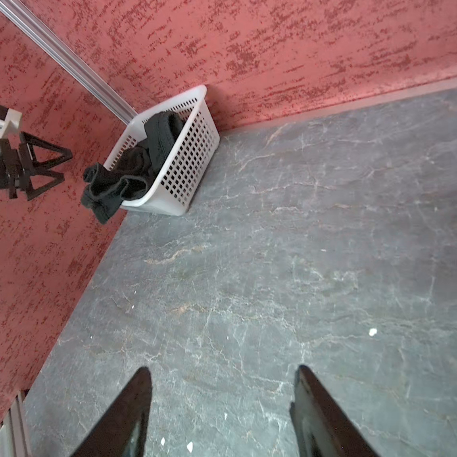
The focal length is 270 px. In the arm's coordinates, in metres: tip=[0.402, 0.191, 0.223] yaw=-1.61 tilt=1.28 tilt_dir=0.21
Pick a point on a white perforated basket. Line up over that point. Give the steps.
White perforated basket: at (168, 197)
Spot straight below the gripper: (374, 437)
Offset right in the picture ≈ -0.211 m
Offset up in the picture ≈ 0.346 m
Picture right, in the arm's axes = (cos(yaw), sin(yaw)) = (cos(-1.61), sin(-1.61)) = (-0.039, -0.999)
Picture up, in the arm's axes = (-sin(yaw), cos(yaw)) = (0.999, -0.039)
Move = offset right × picture right + offset up × picture up = -0.211 × (-0.039, -0.999) + 0.346 × (0.999, -0.039) = (0.354, 0.197) m
New position = tip + move = (0.402, 0.191) + (0.354, 0.197) = (0.756, 0.388) m
Distance to move = √(0.354² + 0.197²) = 0.405 m
Lined up before the move (within 0.02 m)? 0.405 ≥ 0.02, so no
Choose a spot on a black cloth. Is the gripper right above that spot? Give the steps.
Black cloth: at (125, 182)
Spot straight below the gripper: (374, 437)
Offset right in the picture ≈ -0.258 m
Offset up in the picture ≈ 0.362 m
Picture right, in the arm's axes = (cos(yaw), sin(yaw)) = (cos(-1.61), sin(-1.61)) = (-0.039, -0.999)
Picture up, in the arm's axes = (-sin(yaw), cos(yaw)) = (0.999, -0.039)
Move = offset right × picture right + offset up × picture up = -0.258 × (-0.039, -0.999) + 0.362 × (0.999, -0.039) = (0.372, 0.244) m
New position = tip + move = (0.402, 0.191) + (0.372, 0.244) = (0.774, 0.435) m
Distance to move = √(0.372² + 0.244²) = 0.445 m
Lined up (within 0.02 m)? 0.445 ≥ 0.02, so no
